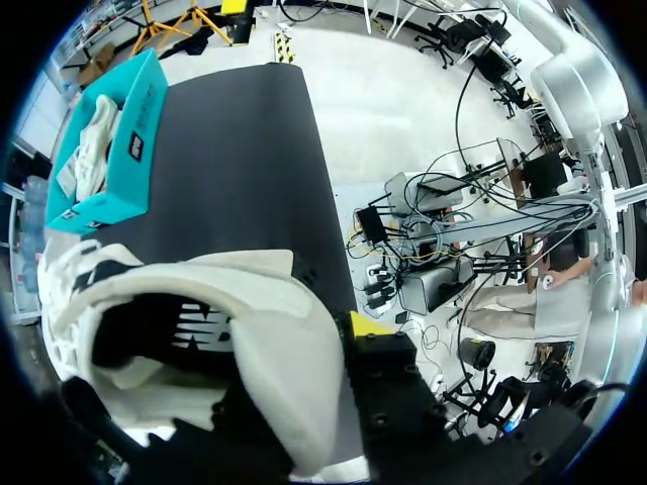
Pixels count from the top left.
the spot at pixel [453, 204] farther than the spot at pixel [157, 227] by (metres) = 0.78
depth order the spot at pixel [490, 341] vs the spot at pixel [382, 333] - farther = spot at pixel [490, 341]
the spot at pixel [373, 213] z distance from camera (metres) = 1.17
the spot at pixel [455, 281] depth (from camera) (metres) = 1.01
